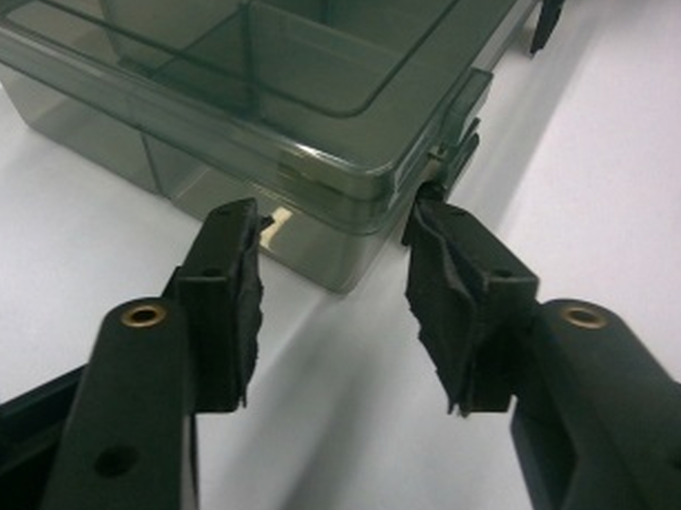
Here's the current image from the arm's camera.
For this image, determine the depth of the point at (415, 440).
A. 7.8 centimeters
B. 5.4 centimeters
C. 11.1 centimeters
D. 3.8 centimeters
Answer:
C. 11.1 centimeters
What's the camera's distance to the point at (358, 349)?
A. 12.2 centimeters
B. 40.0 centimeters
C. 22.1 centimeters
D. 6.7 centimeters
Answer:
A. 12.2 centimeters
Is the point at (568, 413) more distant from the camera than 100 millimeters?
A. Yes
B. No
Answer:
B. No
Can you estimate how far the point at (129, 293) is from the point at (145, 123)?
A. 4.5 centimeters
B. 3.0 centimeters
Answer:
A. 4.5 centimeters
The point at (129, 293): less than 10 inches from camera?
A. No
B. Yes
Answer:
B. Yes
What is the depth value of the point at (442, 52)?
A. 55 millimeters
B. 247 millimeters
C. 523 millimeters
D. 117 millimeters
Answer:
D. 117 millimeters
